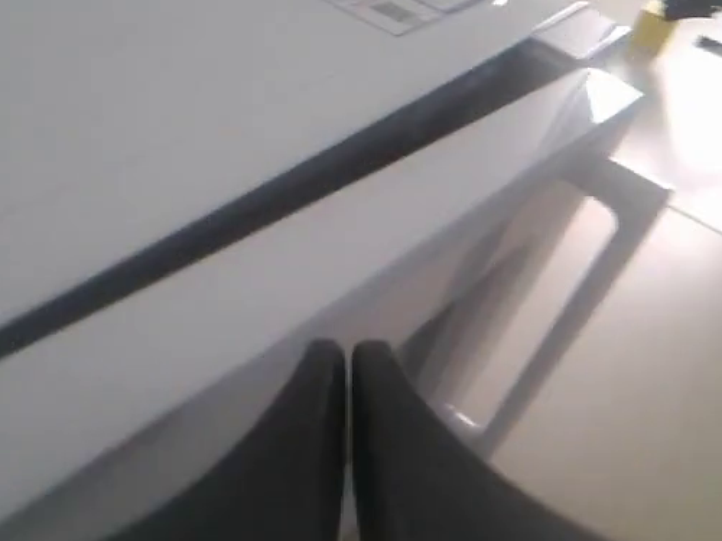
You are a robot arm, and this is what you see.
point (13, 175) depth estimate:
6.4 inches
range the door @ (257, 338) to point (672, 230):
26.7 inches
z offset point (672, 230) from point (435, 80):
19.0 inches
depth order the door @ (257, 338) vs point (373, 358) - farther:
the door @ (257, 338)
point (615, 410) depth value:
20.4 inches
